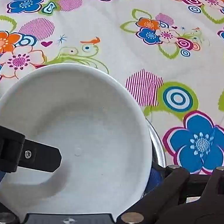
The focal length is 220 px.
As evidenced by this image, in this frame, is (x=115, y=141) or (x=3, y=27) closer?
(x=115, y=141)

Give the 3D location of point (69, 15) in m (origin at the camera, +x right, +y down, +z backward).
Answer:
(-0.070, -0.170, -0.355)

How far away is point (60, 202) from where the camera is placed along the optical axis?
131 mm

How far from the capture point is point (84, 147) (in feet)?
0.485

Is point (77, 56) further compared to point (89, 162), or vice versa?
point (77, 56)

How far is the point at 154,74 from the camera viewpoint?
0.291 metres

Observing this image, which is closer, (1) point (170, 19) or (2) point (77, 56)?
(2) point (77, 56)

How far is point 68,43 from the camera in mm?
316

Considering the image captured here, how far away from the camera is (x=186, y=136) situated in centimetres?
24.4

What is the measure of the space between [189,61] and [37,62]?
223 millimetres

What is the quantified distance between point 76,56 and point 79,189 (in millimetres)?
212

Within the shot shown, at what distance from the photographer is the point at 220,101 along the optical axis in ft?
0.895

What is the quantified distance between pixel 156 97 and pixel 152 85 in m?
0.018

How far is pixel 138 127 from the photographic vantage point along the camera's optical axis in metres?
0.118

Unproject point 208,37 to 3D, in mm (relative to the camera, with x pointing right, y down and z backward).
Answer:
(173, -125, -343)

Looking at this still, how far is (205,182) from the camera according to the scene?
0.087 m

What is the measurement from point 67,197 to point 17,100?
0.241ft
